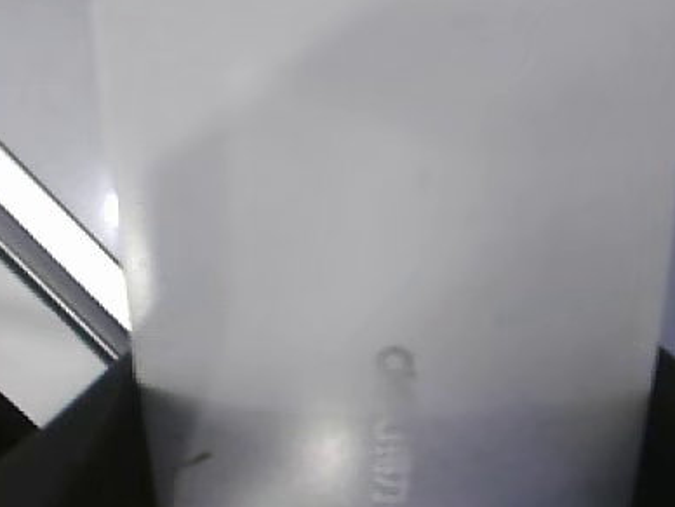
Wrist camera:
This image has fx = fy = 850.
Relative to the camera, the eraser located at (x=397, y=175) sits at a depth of 9 centimeters.
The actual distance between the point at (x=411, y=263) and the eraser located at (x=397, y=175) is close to 1 centimeter.
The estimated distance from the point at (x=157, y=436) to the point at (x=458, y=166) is 5 centimeters.
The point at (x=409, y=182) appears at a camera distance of 9 centimeters.
